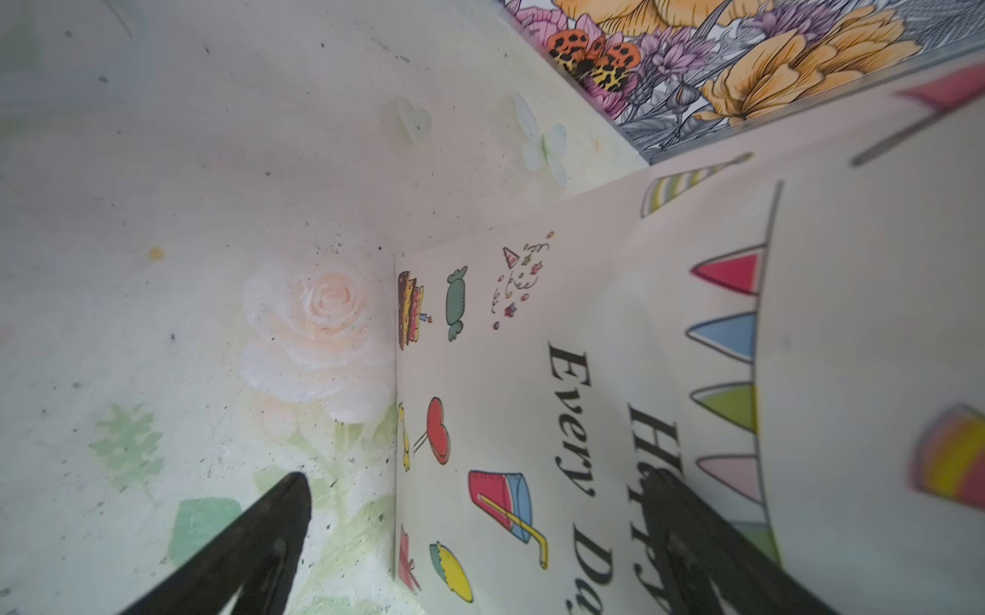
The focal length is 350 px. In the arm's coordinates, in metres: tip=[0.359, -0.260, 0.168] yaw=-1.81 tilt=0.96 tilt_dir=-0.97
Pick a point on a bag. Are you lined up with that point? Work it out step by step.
Bag: at (533, 372)
Where the gripper would land, going straight down: (295, 427)
Gap right in the picture ≈ 0.041 m
Gap up in the picture ≈ 0.030 m
Picture right, in the arm's axes = (cos(yaw), sin(yaw)) = (cos(-1.81), sin(-1.81)) = (-0.237, -0.972)
Picture up, in the arm's axes = (-sin(yaw), cos(yaw)) = (0.972, -0.237)
Move = gap right · picture right + gap up · picture up = 0.041 · (-0.237, -0.972) + 0.030 · (0.972, -0.237) = (0.019, -0.047) m
Goal = tip + move = (0.359, -0.260) + (0.019, -0.047) = (0.378, -0.307) m
Length of the move = √(0.019² + (-0.047)²) = 0.051 m
Lined up (within 0.02 m)? 0.051 ≥ 0.02, so no
